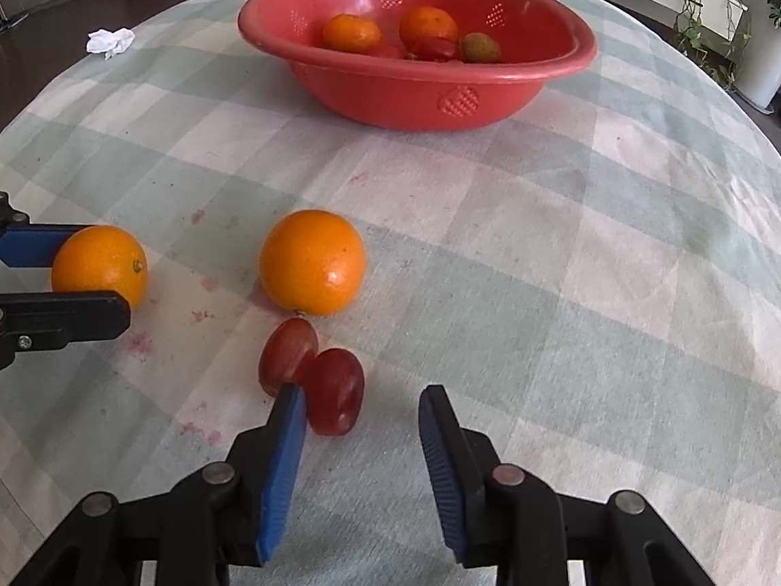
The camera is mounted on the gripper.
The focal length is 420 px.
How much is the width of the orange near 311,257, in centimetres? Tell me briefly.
It measures about 3.6cm.
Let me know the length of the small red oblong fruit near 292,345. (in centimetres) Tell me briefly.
That's around 2.6cm.
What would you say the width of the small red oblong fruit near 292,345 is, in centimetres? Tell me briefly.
Probably around 1.5cm.
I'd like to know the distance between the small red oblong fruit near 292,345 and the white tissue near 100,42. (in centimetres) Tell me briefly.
roughly 36.7cm
